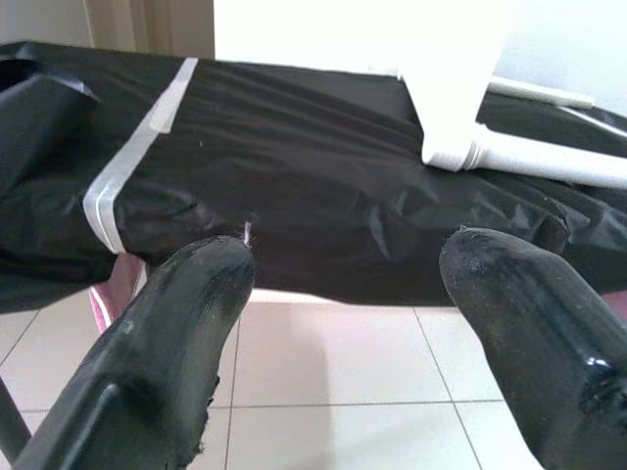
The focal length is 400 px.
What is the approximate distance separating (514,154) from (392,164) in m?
0.119

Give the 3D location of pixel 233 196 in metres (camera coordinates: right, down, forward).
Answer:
(-0.062, -0.026, 0.306)

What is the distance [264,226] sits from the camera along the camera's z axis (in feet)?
0.942

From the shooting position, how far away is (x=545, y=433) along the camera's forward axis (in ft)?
0.214

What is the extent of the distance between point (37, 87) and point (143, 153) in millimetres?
85

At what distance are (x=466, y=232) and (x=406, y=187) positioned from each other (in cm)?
27.3

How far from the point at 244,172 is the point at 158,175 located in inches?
2.75

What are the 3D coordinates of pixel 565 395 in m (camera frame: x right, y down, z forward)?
(0.039, 0.025, 0.060)

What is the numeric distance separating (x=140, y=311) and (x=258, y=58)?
0.870 meters

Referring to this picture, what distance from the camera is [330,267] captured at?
300mm

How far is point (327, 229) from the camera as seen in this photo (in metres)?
0.299

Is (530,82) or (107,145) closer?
(107,145)

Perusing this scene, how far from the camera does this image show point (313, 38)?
0.837m

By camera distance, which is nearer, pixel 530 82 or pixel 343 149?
pixel 343 149

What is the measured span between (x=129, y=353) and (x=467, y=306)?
0.230 ft

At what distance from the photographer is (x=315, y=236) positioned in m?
0.296

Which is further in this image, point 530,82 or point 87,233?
point 530,82

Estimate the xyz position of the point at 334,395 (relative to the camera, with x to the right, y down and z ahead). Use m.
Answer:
(0.053, 0.425, 1.022)

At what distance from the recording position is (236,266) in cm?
8.6

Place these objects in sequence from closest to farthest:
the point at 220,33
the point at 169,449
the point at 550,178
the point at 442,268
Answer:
the point at 169,449, the point at 442,268, the point at 550,178, the point at 220,33

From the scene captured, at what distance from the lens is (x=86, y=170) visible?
300 millimetres

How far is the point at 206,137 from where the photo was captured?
0.399 m

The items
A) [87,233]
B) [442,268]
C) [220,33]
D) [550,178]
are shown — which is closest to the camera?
[442,268]
